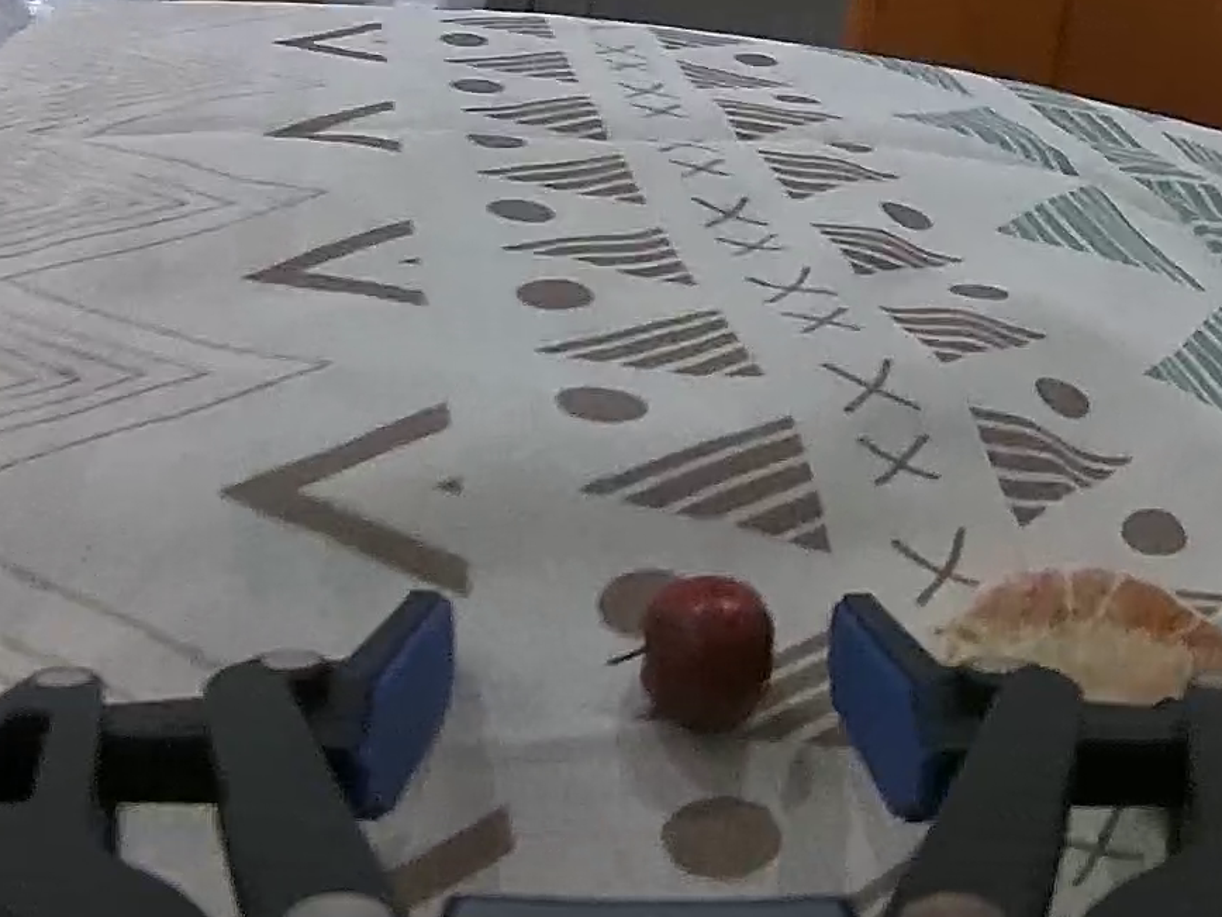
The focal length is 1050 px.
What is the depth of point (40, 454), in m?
0.175
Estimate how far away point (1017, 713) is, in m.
0.089
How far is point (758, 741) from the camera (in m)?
0.162
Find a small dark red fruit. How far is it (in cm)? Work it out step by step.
Location: (708, 631)
Opposite edges: (645, 651), (771, 657)
Apparent size = √((771 − 645)² + (657 − 651)²) = 126 px
Real size ≈ 2.0 cm
Distance from the camera = focal length × real size / apparent size = 1050 × 2.0 / 126 = 16.7 cm
